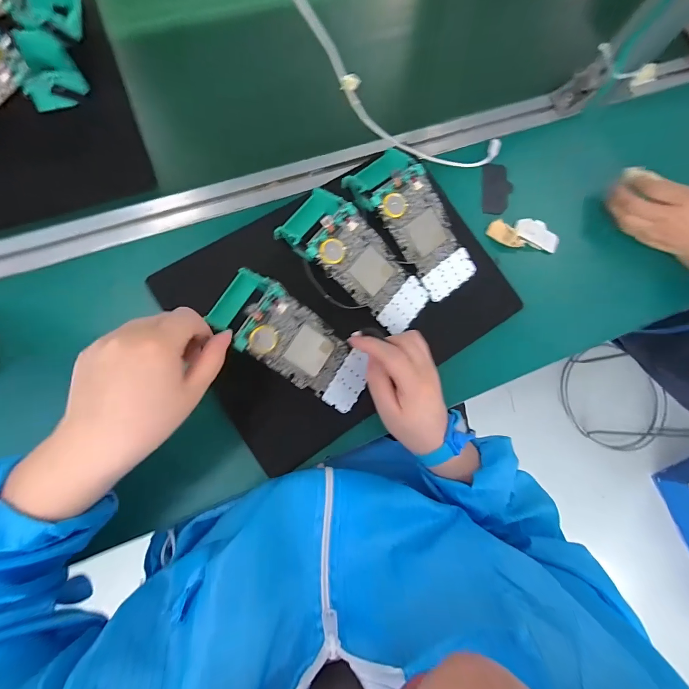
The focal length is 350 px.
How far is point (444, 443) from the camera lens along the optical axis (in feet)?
1.103

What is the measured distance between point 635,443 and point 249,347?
49.88 inches

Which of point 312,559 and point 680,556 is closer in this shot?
point 312,559

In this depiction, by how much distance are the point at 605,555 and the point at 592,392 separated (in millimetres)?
826

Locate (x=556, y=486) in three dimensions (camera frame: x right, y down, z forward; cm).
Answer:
(79.8, 53.2, 129.6)

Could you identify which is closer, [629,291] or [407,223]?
[407,223]

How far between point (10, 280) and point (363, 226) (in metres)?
0.349

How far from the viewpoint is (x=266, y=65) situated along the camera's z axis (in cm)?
53.2

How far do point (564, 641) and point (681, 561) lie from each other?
1.598 m

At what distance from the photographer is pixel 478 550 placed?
264 millimetres

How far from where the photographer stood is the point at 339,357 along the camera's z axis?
14.26 inches

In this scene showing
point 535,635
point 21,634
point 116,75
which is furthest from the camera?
point 116,75

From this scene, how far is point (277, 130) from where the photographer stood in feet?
1.955

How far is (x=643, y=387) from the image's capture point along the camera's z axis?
3.525 feet

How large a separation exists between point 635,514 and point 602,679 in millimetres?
1363

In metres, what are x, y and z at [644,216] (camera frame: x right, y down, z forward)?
(0.365, -0.156, 0.417)

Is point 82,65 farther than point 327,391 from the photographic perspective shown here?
Yes

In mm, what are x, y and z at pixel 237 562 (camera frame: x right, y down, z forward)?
(-75, 152, 243)

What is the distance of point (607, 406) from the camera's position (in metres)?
1.192

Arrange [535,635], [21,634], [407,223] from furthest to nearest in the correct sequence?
[407,223] > [21,634] > [535,635]

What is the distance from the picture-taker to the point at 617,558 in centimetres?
145.4

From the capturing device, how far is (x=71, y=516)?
23.5 centimetres

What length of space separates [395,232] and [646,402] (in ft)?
3.885
